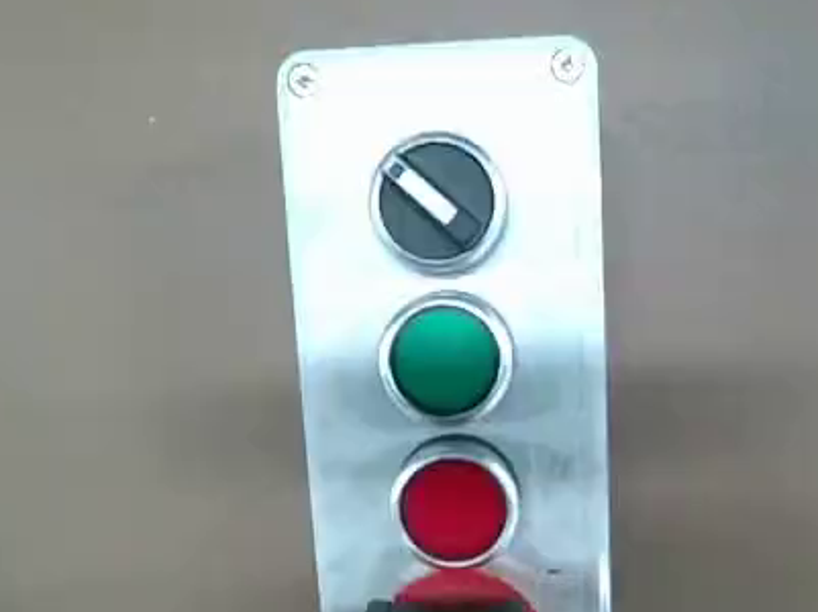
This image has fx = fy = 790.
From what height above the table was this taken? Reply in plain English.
The camera is at 24.6 centimetres.
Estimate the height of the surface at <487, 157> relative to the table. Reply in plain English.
Its height is 7.6 centimetres.
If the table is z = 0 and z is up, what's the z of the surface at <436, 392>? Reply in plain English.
Its height is 7.8 centimetres.
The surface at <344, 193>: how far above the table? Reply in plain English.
It's 7.1 centimetres up.
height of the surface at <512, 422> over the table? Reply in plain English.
Its height is 7.0 centimetres.
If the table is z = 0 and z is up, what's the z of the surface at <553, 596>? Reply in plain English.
Its height is 7.0 centimetres.
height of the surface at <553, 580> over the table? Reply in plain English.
Its height is 7.0 centimetres.
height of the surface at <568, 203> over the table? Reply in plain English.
It's 6.9 centimetres up.
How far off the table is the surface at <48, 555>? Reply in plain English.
Its height is 0.0 centimetres.
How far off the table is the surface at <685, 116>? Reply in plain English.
Its height is 0.0 centimetres.
